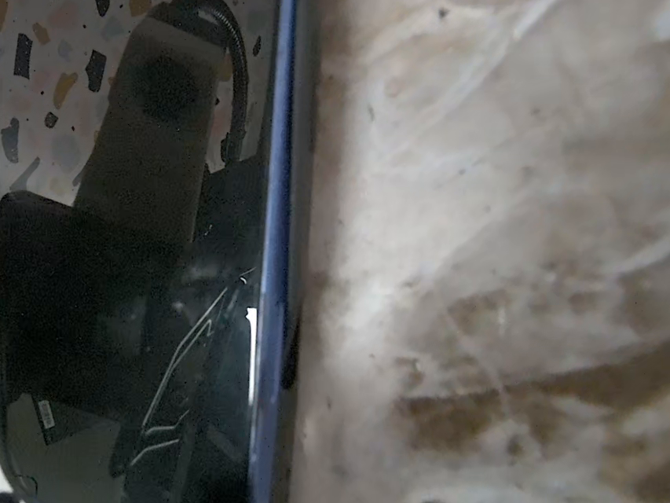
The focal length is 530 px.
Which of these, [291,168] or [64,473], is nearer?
[291,168]

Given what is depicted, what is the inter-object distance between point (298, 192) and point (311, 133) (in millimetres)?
11

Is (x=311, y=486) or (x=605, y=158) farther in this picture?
(x=311, y=486)

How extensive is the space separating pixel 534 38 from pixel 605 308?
0.039 m

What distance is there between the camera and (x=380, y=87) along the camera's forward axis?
0.092 meters

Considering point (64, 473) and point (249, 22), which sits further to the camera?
point (64, 473)

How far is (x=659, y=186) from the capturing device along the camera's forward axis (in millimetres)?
86

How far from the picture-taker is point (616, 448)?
9.4 centimetres

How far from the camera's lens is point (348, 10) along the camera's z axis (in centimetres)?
9.1

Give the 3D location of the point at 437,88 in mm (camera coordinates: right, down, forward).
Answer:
(15, -25, 90)

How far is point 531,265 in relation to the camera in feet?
0.301

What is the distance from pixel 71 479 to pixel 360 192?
86 mm

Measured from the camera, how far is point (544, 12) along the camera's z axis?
8.5 centimetres

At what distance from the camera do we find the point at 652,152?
86 mm

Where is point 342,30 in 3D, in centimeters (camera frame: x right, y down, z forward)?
(0.1, -3.5, 9.1)

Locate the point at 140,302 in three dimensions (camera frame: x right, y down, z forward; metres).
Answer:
(-0.038, 0.009, 0.097)

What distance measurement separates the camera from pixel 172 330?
96mm

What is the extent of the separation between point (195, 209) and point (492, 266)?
0.050m

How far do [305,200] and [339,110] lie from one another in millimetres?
16

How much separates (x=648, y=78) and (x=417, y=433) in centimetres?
6.3

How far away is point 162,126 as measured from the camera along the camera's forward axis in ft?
0.294
